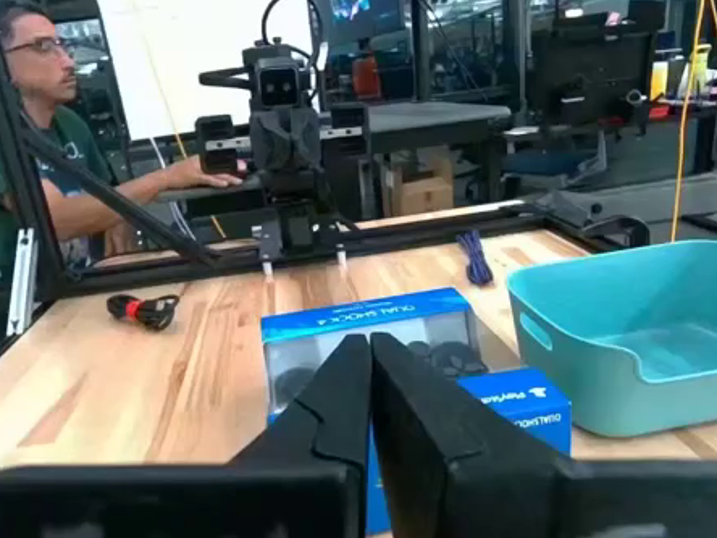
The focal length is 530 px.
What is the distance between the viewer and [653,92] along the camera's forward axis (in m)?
2.397

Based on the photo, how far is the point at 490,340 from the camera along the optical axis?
501 millimetres

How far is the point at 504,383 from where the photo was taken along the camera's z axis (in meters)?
0.322

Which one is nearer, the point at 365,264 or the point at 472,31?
the point at 365,264

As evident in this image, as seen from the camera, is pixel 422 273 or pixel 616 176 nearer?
pixel 422 273

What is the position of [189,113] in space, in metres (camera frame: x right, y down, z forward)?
(-0.914, -0.839, 2.762)

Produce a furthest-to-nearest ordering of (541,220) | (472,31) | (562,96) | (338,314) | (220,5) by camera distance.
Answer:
(472,31) → (220,5) → (562,96) → (541,220) → (338,314)

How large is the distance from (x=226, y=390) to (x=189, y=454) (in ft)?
0.277

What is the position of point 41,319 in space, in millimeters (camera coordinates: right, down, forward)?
(-411, 65, 648)

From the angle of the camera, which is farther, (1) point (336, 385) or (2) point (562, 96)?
(2) point (562, 96)

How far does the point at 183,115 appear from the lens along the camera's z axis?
2.761 metres

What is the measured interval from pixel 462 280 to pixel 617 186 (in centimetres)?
360.6

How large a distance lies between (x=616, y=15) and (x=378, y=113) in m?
1.465

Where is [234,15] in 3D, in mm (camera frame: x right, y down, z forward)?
(-631, -1291, 2605)

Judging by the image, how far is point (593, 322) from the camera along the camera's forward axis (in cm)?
46.9

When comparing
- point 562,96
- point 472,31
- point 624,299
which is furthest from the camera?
point 472,31

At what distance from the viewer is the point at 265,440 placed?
63 millimetres

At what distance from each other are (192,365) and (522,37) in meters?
3.756

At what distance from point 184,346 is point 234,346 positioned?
0.057 m

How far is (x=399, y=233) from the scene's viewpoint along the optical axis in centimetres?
80.5

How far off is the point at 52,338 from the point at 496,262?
552 millimetres

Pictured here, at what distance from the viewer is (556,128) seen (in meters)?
2.310

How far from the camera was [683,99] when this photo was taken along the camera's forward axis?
2417 millimetres
